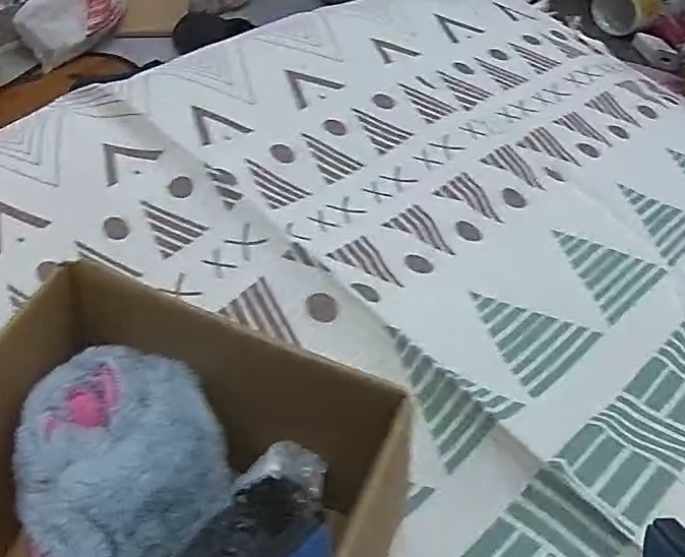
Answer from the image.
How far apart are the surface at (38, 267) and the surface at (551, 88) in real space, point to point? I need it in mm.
Around 408 mm.
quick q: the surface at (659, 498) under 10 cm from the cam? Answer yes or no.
No
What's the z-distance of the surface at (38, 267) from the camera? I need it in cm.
About 40.2 cm from the camera.
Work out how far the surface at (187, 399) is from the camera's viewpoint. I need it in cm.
Looks like 27.9 cm.
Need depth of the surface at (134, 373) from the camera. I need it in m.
Around 0.287 m.
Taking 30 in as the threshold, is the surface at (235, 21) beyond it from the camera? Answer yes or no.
Yes
